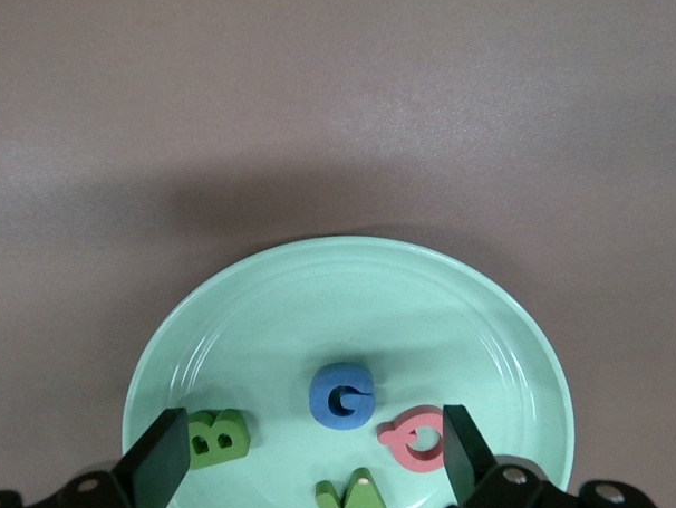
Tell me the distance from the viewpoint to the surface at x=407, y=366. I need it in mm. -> 204mm.
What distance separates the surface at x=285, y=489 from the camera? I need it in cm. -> 21.7cm.
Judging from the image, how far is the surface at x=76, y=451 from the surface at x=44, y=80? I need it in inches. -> 7.0in.
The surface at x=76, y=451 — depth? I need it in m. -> 0.218m.
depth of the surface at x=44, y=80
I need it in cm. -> 18.4cm.
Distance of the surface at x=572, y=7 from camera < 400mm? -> Yes.
